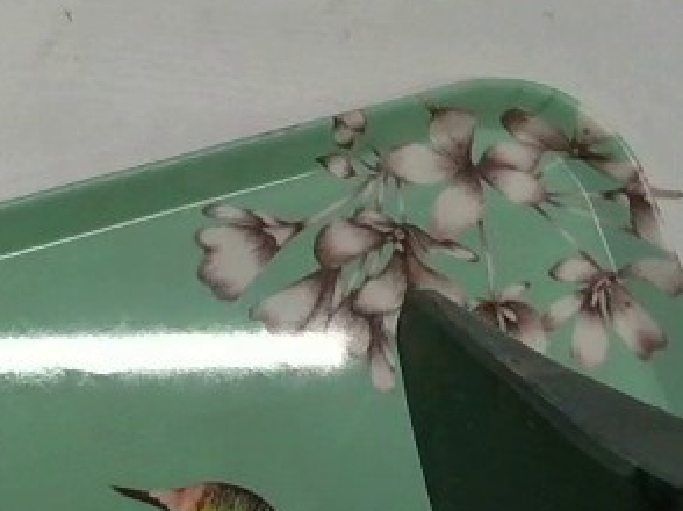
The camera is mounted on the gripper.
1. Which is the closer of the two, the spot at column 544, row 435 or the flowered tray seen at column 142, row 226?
The spot at column 544, row 435
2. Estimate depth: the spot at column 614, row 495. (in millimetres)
80 millimetres
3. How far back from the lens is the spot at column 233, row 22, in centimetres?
29.4 centimetres
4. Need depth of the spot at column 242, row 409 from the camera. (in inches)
10.7 inches
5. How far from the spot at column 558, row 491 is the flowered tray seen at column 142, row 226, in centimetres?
20.2 centimetres
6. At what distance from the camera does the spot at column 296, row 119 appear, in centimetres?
29.2 centimetres
